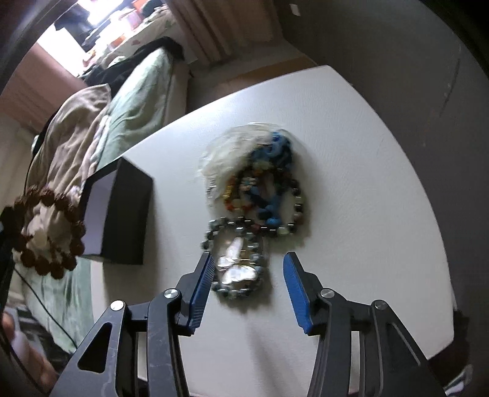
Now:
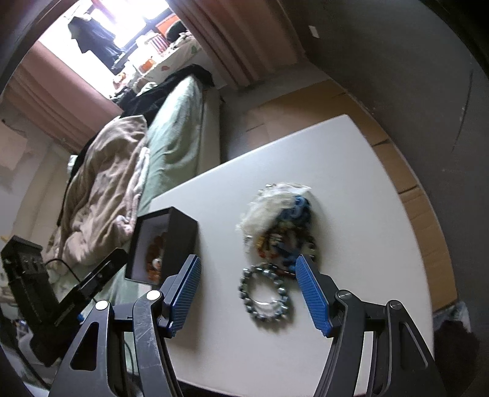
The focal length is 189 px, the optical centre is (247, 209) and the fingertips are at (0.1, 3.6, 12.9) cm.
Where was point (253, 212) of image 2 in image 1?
[219, 150]
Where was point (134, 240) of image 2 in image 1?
[82, 207]
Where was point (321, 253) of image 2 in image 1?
[308, 201]
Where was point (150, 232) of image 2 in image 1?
[100, 197]
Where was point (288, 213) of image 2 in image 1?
[264, 152]
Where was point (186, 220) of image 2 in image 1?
[139, 175]
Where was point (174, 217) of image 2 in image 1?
[123, 171]
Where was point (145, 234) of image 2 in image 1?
[95, 199]
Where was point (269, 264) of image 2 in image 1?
[240, 218]
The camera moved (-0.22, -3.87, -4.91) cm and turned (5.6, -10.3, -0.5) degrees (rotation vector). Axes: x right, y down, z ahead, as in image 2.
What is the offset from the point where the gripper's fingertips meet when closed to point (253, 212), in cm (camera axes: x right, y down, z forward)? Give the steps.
Same point in image 1: (219, 150)
Lens distortion: small
Corrected for the turn = (219, 150) rotated by (-5.6, 10.3, 0.5) degrees = (254, 170)
Parallax in y = 170 - 212 = -42 px
Pixels from centre = 170 - 209 = -39 px
Depth = (focal length · move down - pixels from centre · move ahead) / parallax = (189 · (-3.87) - (-39) · (-4.91)) / (-42) = (-731.43 - 191.49) / (-42) = -922.92 / (-42) = 22.0 cm
Right of the camera ≈ 0.8 cm
Down from the camera ≈ 0.2 cm
Offset = (right, down, depth) - fingertips = (0.8, 0.2, 22.0) - (0.1, 3.6, 12.9) = (0.7, -3.4, 9.1) cm
If I closed now, would that point be between the fingertips? no
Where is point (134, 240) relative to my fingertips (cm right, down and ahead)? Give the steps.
Same point in image 1: (82, 207)
Lens distortion: too large to triangulate
Depth by eye ≈ 28.0 cm
Right of the camera ≈ -19.4 cm
Down from the camera ≈ 5.3 cm
Offset = (right, down, depth) - fingertips = (-19.4, 5.3, 28.0) - (0.1, 3.6, 12.9) = (-19.5, 1.7, 15.1) cm
If I closed now, would that point be between the fingertips? no
